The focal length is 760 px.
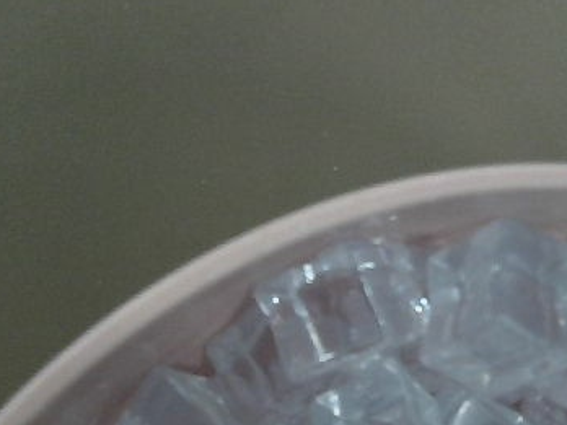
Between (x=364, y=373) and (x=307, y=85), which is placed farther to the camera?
(x=307, y=85)

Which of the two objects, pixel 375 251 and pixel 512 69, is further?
pixel 512 69

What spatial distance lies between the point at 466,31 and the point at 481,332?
0.097 m

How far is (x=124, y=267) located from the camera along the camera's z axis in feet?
0.721

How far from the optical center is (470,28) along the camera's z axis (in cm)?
22.7

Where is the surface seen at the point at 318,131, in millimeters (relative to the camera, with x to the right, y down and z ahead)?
(10, -24, 224)

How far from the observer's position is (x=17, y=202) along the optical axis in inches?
8.72

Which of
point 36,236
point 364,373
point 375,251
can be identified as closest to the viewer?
point 364,373

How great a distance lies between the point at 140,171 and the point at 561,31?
0.131 metres

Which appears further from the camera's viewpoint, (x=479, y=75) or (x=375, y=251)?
(x=479, y=75)

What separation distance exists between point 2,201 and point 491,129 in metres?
0.142

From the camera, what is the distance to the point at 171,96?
0.225 metres

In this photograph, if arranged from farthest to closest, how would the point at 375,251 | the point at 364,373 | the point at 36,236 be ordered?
1. the point at 36,236
2. the point at 375,251
3. the point at 364,373

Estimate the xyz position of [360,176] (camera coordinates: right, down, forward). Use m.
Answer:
(0.023, -0.010, 0.222)

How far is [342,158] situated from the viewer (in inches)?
8.78

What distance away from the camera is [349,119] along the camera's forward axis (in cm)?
22.4

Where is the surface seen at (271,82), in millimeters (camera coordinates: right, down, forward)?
(-3, -38, 226)

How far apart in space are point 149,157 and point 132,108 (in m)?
0.015

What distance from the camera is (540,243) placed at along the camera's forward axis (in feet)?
0.639

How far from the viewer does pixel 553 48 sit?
0.227 metres

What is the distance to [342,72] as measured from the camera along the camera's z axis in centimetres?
22.6

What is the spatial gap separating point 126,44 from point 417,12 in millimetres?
85

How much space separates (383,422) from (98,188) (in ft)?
0.352
